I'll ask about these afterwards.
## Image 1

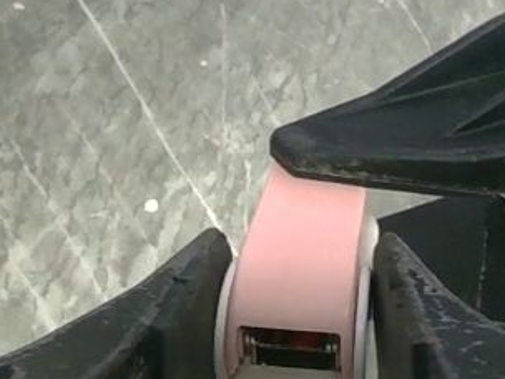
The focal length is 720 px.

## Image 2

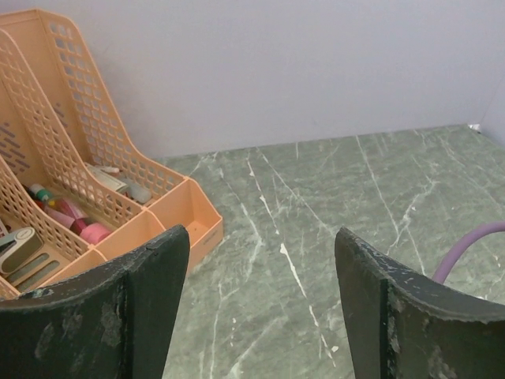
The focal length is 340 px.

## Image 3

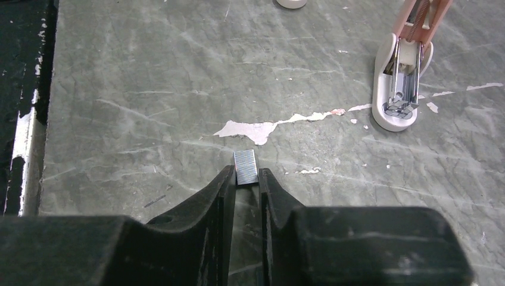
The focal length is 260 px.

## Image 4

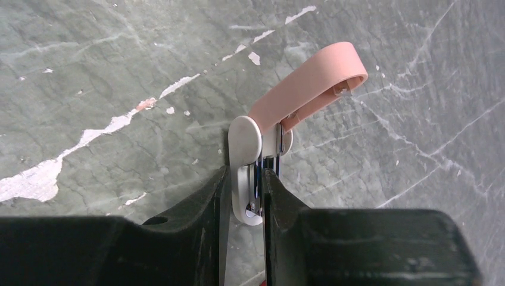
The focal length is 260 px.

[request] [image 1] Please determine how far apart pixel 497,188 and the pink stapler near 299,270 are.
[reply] The estimated distance from the pink stapler near 299,270 to pixel 497,188 is 4.5 centimetres.
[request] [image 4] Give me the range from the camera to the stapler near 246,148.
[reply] From the lens, the stapler near 246,148 is about 13.9 centimetres away.
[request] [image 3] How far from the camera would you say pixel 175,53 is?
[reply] The camera sees pixel 175,53 at a depth of 18.6 centimetres.
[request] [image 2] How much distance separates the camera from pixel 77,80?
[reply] The range from the camera to pixel 77,80 is 52.9 centimetres.
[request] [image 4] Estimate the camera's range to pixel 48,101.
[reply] Seen from the camera, pixel 48,101 lies at a depth of 10.8 centimetres.
